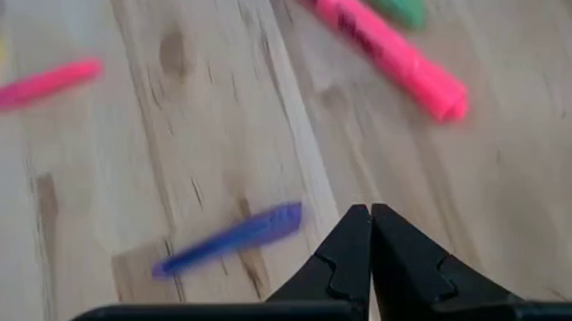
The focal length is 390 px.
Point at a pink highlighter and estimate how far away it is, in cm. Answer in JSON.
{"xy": [437, 89], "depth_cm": 17.8}
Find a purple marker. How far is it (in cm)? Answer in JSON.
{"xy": [275, 223], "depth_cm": 19.5}
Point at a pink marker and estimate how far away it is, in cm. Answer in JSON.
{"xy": [42, 85], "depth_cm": 24.2}
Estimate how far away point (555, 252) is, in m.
0.163
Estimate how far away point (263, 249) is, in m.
0.195
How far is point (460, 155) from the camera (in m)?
0.179
